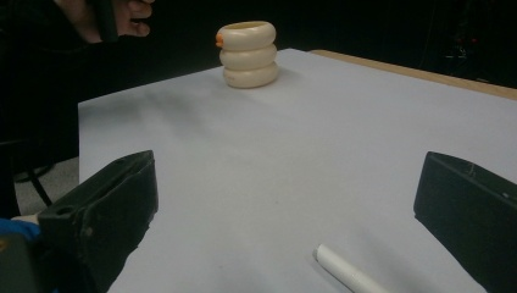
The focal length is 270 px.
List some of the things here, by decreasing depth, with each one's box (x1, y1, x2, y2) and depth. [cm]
1. cream ribbed cup: [216, 21, 278, 88], 44.1 cm
2. white marker: [313, 244, 388, 293], 15.8 cm

